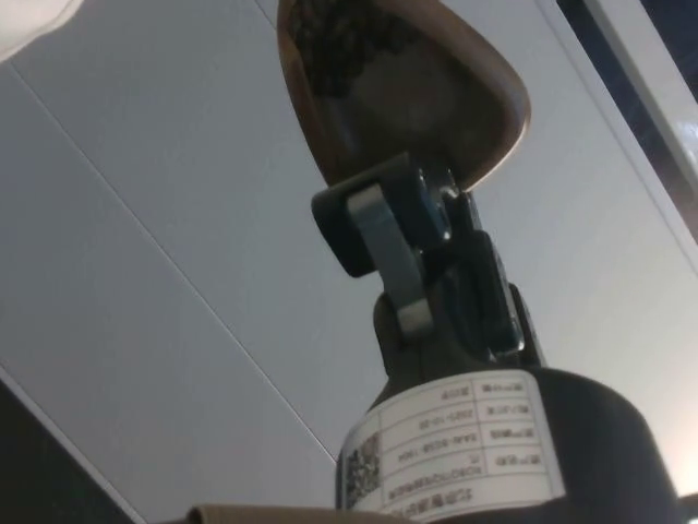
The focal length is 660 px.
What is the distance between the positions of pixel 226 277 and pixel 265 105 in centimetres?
32.1

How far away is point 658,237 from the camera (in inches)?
48.07

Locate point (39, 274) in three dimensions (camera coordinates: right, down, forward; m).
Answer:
(-0.566, 0.001, 1.217)

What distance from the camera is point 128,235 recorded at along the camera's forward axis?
3.935 ft

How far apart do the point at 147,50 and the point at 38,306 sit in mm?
509

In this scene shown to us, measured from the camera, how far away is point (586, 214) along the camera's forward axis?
120.2 centimetres

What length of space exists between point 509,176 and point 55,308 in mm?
864

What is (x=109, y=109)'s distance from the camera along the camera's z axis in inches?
44.48

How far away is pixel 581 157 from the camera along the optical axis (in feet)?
3.84

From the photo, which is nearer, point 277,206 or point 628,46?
point 277,206

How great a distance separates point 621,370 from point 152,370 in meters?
0.91

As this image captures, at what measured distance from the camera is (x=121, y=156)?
1156 mm

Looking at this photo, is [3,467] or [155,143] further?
[3,467]

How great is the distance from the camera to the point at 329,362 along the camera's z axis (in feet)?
4.23

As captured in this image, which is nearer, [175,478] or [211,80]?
[211,80]

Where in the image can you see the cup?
(436, 97)

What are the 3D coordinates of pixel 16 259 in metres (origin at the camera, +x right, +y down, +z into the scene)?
(-0.602, -0.026, 1.207)

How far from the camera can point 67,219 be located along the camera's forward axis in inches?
46.75
